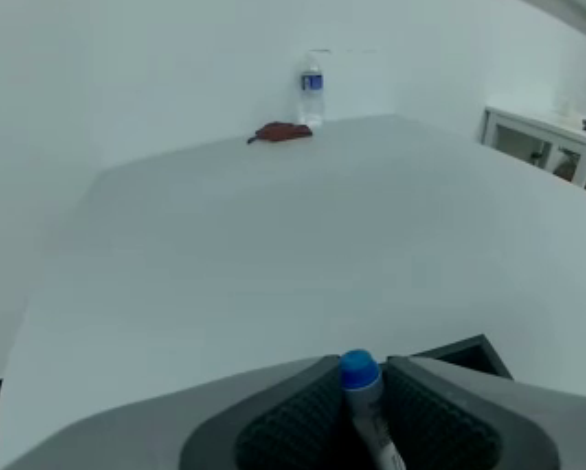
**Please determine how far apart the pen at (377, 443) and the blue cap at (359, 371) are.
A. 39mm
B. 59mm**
A.

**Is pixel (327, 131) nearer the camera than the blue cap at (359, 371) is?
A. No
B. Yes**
A.

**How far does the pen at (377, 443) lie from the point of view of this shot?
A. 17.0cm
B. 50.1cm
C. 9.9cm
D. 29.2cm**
C.

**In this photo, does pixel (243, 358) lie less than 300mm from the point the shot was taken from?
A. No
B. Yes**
B.

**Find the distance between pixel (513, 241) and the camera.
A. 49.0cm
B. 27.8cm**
B.

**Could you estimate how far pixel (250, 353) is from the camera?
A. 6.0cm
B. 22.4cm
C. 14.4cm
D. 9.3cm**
B.

